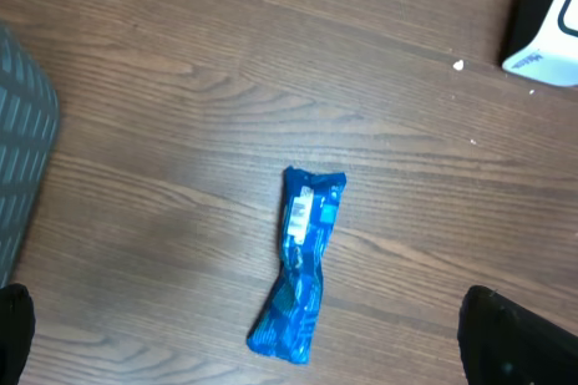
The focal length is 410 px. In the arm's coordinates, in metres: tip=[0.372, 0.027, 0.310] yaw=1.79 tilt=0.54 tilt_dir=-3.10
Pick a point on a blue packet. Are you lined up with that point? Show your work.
Blue packet: at (282, 333)
Spot straight below the gripper: (207, 221)
Gap right in the image ≈ 0.070 m
Gap up in the image ≈ -0.104 m
Image right, in the arm's axes = (cos(yaw), sin(yaw)) = (cos(1.79), sin(1.79)) = (-0.217, 0.976)
Image up, in the arm's axes = (-sin(yaw), cos(yaw)) = (-0.976, -0.217)
Move = gap right * image right + gap up * image up = 0.070 * (-0.217, 0.976) + (-0.104) * (-0.976, -0.217) = (0.086, 0.091) m
Target = tip + move = (0.372, 0.027) + (0.086, 0.091) = (0.458, 0.118) m
Distance to move = sqrt(0.086^2 + 0.091^2) = 0.125 m
Lined up (within 0.02 m)? 0.125 >= 0.02, so no
